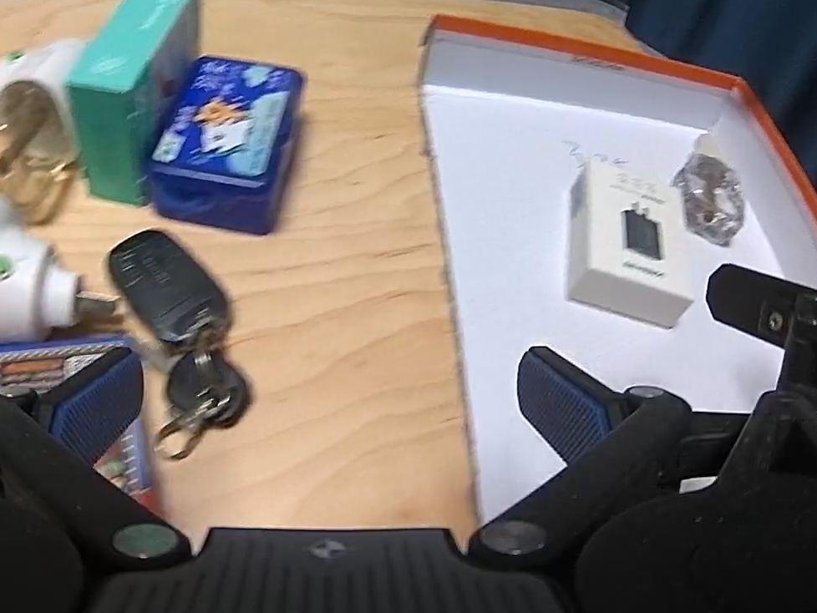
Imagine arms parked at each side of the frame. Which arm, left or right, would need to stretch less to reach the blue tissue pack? left
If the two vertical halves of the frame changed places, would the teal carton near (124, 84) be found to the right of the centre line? yes
